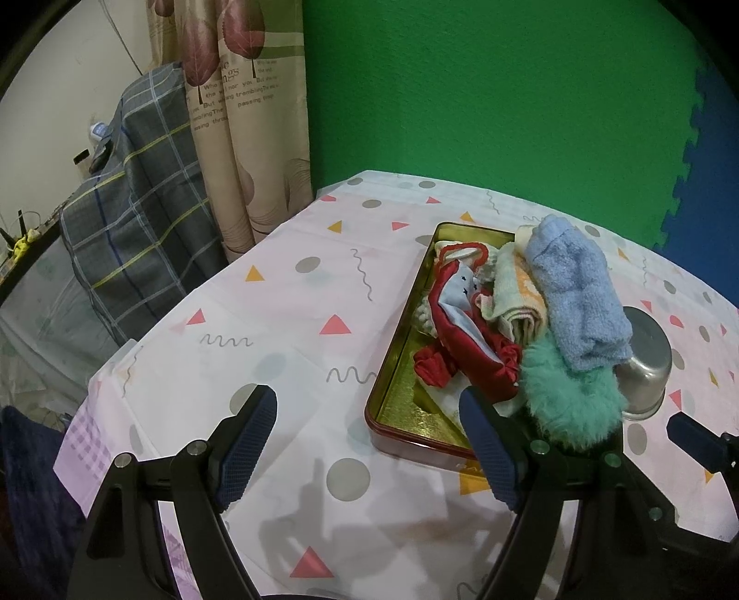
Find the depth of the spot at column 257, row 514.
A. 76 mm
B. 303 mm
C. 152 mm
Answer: C.
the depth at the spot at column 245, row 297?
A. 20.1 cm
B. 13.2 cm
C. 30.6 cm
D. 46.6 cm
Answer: C.
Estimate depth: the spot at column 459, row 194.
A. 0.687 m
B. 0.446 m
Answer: B.
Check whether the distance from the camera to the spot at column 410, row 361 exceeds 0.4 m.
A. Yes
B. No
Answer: B.
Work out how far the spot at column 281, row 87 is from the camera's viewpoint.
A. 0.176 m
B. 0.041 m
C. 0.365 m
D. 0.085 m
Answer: C.
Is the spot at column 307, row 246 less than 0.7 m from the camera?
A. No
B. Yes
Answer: B.
